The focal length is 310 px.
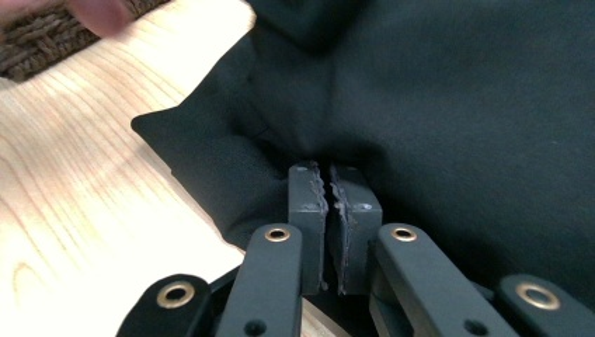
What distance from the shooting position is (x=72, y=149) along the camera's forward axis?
0.149 m

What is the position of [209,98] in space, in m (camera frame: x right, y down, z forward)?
(-0.042, -0.033, 0.147)

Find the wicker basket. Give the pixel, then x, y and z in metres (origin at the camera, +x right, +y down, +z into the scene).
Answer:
(42,42), at (-0.146, -0.072, 0.175)

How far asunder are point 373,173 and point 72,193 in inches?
5.18

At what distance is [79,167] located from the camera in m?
0.142

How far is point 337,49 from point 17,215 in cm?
15.0

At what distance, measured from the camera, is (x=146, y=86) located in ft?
0.556

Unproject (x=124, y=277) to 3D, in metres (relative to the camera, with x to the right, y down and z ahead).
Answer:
(-0.063, 0.040, 0.111)

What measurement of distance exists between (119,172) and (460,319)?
0.142 metres

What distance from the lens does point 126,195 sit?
0.131 meters

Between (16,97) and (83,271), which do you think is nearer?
(83,271)

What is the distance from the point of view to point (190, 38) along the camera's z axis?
189 mm

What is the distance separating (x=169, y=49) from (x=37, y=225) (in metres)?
0.117

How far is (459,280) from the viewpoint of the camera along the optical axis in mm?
55

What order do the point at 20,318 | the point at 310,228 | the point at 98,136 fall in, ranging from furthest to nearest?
the point at 98,136
the point at 20,318
the point at 310,228

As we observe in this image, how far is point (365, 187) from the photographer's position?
84 mm

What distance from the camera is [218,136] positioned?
133mm
